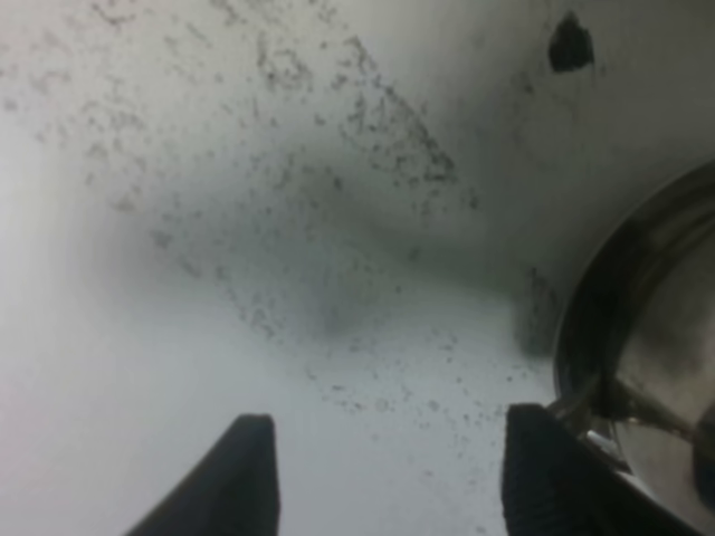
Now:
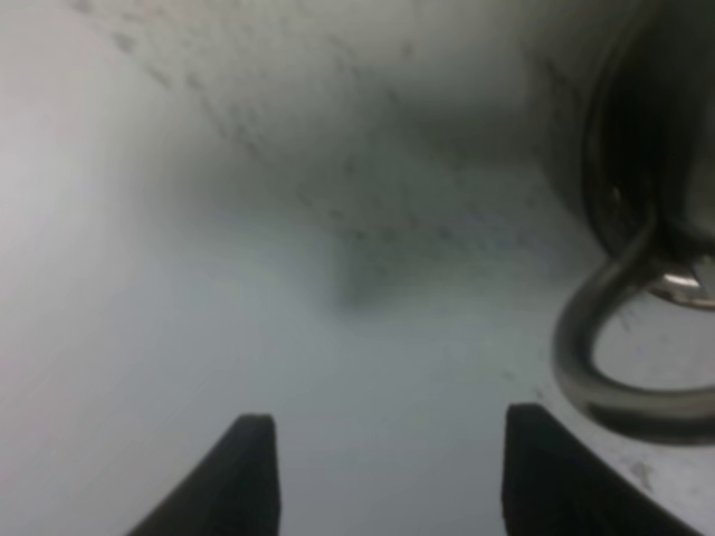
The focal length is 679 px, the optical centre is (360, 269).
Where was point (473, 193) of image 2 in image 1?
[461, 373]
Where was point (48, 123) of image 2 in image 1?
[83, 310]
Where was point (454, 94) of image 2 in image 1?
[452, 292]
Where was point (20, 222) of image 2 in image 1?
[41, 396]
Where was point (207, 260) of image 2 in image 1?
[215, 429]
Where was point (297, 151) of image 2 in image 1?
[311, 336]
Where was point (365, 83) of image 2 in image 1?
[377, 282]
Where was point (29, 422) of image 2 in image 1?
out of view
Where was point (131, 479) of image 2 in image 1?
out of view
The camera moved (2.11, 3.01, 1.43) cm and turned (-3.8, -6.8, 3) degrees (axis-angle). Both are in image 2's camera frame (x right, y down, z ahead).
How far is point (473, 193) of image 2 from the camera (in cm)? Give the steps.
Same point in image 1: (461, 373)
Lens distortion: small
Corrected for the turn = (461, 373) rotated by (3.8, 6.8, -3) degrees = (548, 322)
Shift in y = 322 - 193 = 129 px
Pixels from centre = 322 - 269 = 53 px
Depth = (focal length * move down - pixels from centre * move ahead) / shift = (679 * 3.01 - 53 * 1.43) / 129 = (2043.79 - 75.79) / 129 = 1968 / 129 = 15.3 cm
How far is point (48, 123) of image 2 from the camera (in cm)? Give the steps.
Same point in image 1: (83, 310)
Lens distortion: small
Corrected for the turn = (83, 310) rotated by (3.8, 6.8, -3) degrees = (175, 276)
Shift in y = 276 - 123 = 153 px
Pixels from centre = 276 - 269 = 7 px
Depth = (focal length * move down - pixels from centre * move ahead) / shift = (679 * 3.01 - 7 * 1.43) / 153 = (2043.79 - 10.01) / 153 = 2033.78 / 153 = 13.3 cm
